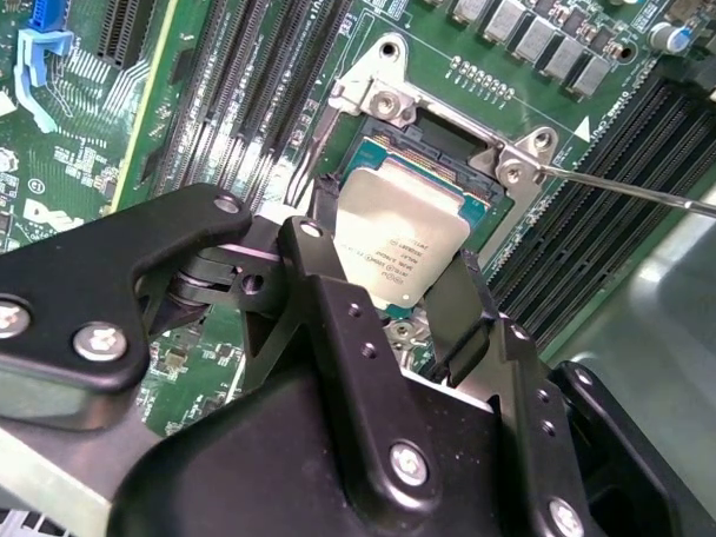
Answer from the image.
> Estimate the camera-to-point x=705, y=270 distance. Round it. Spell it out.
Sixteen centimetres.
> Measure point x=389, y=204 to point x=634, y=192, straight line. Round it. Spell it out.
Six centimetres.
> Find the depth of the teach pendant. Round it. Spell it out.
Not found.
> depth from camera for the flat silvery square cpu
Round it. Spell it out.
Fourteen centimetres.
